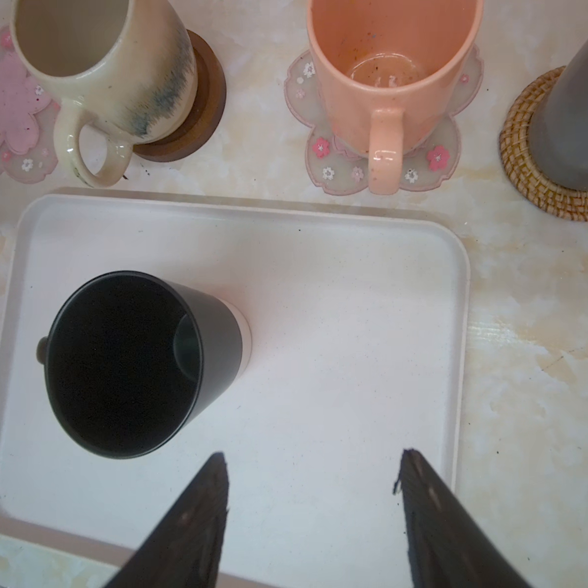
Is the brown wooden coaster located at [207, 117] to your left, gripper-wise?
yes
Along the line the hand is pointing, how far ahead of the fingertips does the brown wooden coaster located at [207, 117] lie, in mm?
About 242 mm, forward only.
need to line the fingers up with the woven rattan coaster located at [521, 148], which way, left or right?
I'd say right.
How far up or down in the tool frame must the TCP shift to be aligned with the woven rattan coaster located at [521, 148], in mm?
The up/down offset of the woven rattan coaster located at [521, 148] from the tool axis, in gripper coordinates, is 61 mm up.
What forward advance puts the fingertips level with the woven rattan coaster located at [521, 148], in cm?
The woven rattan coaster located at [521, 148]: 19.2 cm.
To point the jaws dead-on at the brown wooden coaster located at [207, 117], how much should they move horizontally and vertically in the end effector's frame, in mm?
It's 84 mm to the left and 79 mm up.
